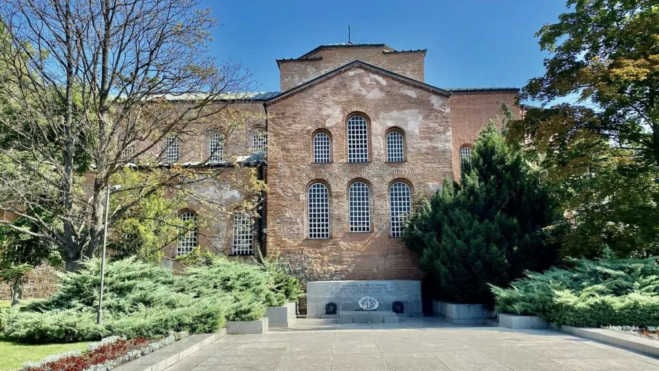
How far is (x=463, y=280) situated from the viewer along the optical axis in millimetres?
16172

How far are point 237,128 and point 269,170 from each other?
16.4 ft

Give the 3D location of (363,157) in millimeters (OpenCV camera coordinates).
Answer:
(1703, -1411, 22188)

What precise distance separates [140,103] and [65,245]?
222 inches

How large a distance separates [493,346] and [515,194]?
9942 millimetres

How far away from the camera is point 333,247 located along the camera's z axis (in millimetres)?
20969

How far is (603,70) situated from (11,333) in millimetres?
17540

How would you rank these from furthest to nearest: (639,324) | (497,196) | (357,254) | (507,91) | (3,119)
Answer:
(507,91) → (357,254) → (497,196) → (3,119) → (639,324)

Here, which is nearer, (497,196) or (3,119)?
(3,119)

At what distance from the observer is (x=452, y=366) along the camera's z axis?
7.64 m

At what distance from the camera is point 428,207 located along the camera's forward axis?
1961 cm

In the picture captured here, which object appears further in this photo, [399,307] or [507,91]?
[507,91]

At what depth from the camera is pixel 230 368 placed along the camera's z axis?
7.82 metres

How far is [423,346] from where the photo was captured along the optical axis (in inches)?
380

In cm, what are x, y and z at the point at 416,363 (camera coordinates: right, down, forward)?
(156, 319, 788)

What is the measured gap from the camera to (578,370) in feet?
23.5

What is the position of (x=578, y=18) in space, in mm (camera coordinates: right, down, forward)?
(8874, -5943, 15664)

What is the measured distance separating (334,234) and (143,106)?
10.1m

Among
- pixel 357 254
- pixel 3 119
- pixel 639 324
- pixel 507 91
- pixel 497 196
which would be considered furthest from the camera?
pixel 507 91

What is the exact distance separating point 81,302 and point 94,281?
0.61m

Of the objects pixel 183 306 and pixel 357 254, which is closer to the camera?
pixel 183 306

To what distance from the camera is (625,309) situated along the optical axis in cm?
1089

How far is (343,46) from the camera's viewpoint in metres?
28.7
